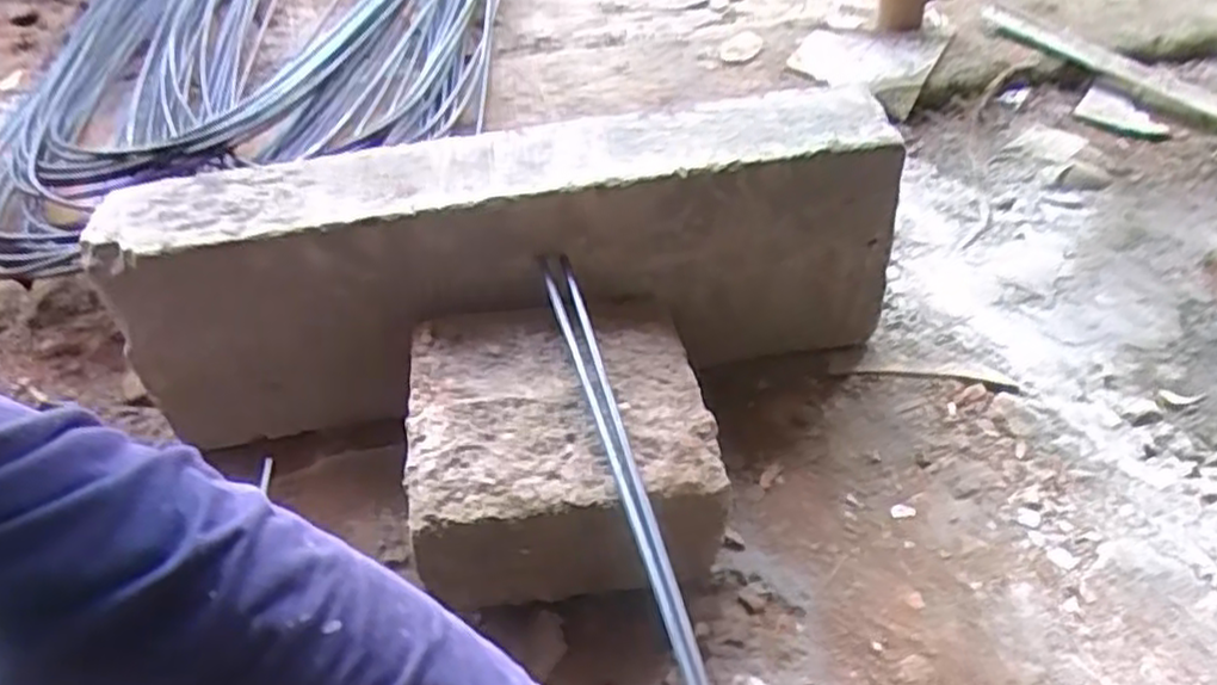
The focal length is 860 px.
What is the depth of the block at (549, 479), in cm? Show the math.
Endpoints: (403, 477), (729, 477)
Real span: about 22.9 cm
Apparent span = 729 - 403 = 326 px
Depth = focal length * real span / apparent span = 860 * 22.9 / 326 = 60.4 cm
